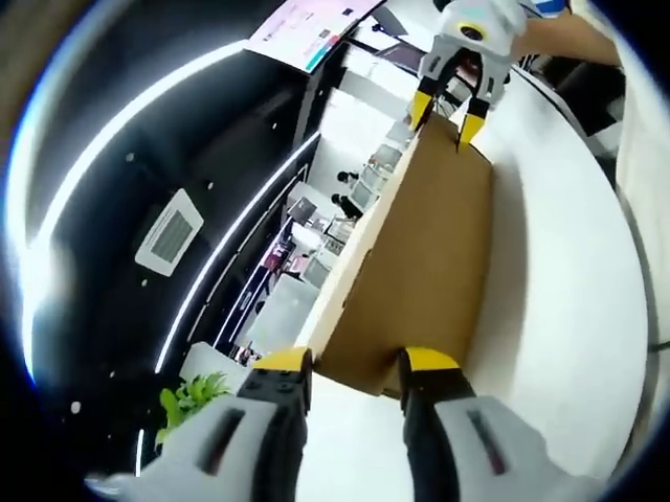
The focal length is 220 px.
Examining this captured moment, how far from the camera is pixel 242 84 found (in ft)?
6.340

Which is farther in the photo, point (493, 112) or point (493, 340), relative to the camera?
point (493, 112)

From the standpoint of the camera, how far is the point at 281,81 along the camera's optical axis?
258.4cm

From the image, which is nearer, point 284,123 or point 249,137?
point 249,137

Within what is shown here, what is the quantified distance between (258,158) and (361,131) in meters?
2.696

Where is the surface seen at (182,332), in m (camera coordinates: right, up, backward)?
(-3.612, -1.666, -3.468)

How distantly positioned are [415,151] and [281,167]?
504.1cm

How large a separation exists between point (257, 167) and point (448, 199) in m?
4.244

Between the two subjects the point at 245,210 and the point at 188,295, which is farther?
the point at 245,210

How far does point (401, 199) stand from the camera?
15.7 cm

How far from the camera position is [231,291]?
5233 mm

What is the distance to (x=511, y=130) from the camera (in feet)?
0.741

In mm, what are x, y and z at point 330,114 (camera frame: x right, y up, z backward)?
(-536, 3522, -4742)

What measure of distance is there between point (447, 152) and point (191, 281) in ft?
13.629

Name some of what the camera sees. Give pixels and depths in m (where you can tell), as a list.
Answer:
- shoe box (419, 260): 0.146 m
- white table (564, 314)

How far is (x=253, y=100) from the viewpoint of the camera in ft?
7.809

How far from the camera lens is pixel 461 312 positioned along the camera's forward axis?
0.151 meters

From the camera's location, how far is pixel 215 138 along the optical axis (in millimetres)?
2166
